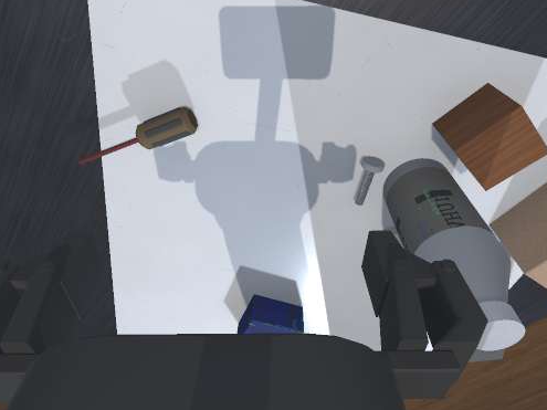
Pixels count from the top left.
What is the depth value of point (238, 48)? Roughly is fine. Don't use digits. Answer: Twenty-six centimetres.
Please tell me the depth of the bolt at (370, 167) as seen from the camera. Roughly is fine. Don't use digits. Answer: Thirty centimetres.
Which is the more distant of the screwdriver at (157, 132) and the box at (271, 317)? Answer: The box.
Which one's nearer, point (389, 177) or the cube at (491, 136)? Answer: The cube at (491, 136).
